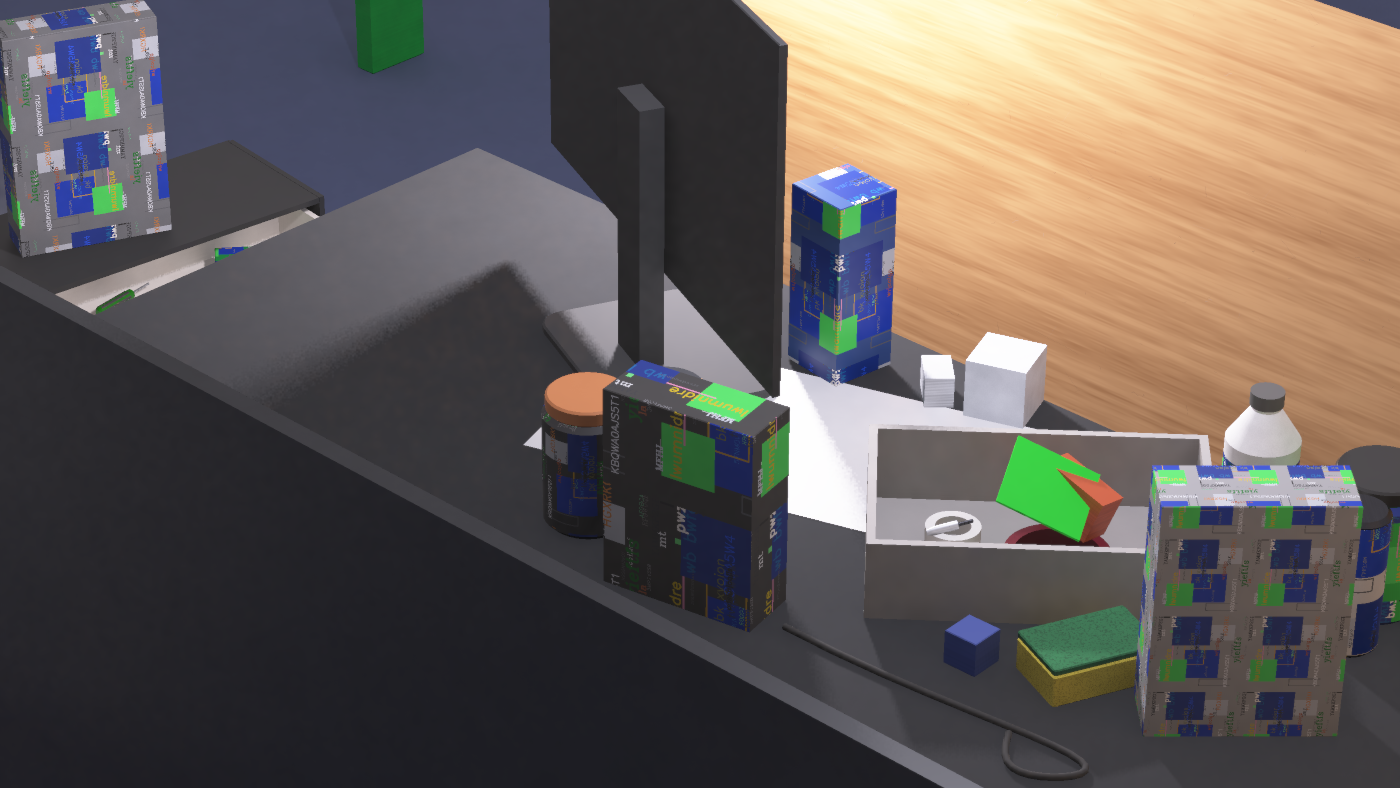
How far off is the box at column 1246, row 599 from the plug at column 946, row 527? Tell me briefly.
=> approx 0.36 m
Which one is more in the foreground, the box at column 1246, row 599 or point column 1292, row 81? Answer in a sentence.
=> The box at column 1246, row 599 is closer.
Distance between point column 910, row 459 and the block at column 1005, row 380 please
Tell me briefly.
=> Somewhere around 0.17 m.
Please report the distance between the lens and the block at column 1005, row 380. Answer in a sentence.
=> It's roughly 3.38 m from the lens.
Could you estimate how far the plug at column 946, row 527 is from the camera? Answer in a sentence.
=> I'd estimate 3.19 m.
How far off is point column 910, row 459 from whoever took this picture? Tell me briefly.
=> Depth: 3.26 m.
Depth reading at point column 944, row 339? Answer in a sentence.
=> It's roughly 4.03 m from the lens.
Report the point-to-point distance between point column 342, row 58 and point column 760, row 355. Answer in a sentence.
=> It's about 3.08 m.
